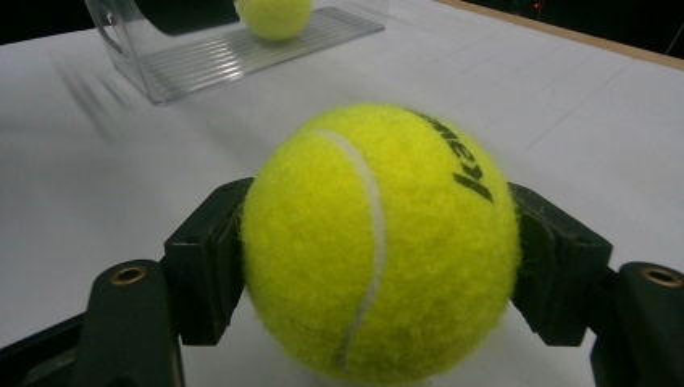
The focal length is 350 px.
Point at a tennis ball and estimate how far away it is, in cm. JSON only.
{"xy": [381, 245], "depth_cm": 5.1}
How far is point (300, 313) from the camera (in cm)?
5.7
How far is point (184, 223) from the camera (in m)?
0.074
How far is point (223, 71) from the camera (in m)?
0.289
